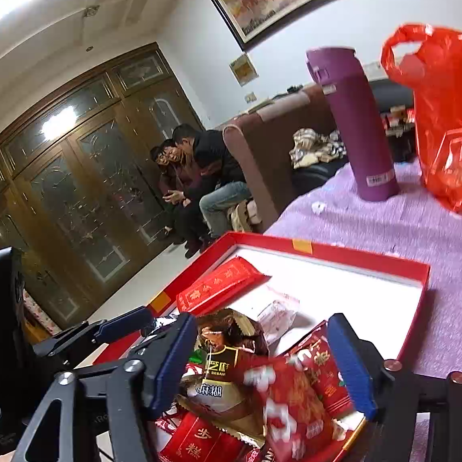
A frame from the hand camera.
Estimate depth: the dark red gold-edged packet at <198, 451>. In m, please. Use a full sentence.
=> From where the picture was taken, the dark red gold-edged packet at <198, 451> is about 0.125m away.
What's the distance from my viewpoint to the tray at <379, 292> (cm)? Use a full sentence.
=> In this image, the depth of the tray at <379, 292> is roughly 19.6cm.
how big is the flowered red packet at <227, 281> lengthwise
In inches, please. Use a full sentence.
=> From one end to the other, the flowered red packet at <227, 281> is roughly 3.8in.
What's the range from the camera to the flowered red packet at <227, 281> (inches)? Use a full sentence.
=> The flowered red packet at <227, 281> appears at a camera distance of 10.6in.
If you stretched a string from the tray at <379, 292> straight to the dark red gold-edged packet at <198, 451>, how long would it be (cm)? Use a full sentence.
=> The real-world distance between the tray at <379, 292> and the dark red gold-edged packet at <198, 451> is approximately 19.1cm.
